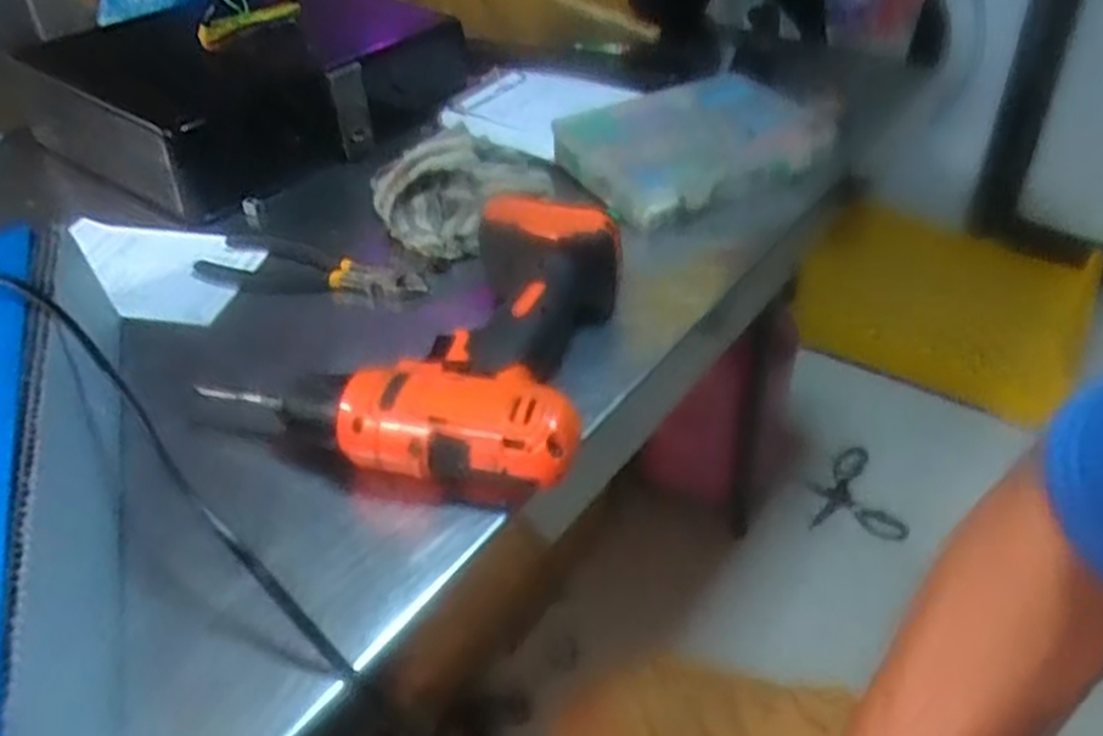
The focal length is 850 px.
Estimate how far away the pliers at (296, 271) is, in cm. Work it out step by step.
Edges: (194, 262), (428, 290)
Real size parallel to the image plane: about 15.6 cm
Apparent size = sqrt((428 - 194)^2 + (290 - 262)^2) = 236 px
Distance from the camera = focal length * real size / apparent size = 850 * 15.6 / 236 = 56.2 cm
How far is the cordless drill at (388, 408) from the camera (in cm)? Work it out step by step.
Edges: (196, 395), (565, 395)
Real size parallel to the image plane: about 20.2 cm
Apparent size = 565 - 196 = 369 px
Distance from the camera = focal length * real size / apparent size = 850 * 20.2 / 369 = 46.5 cm
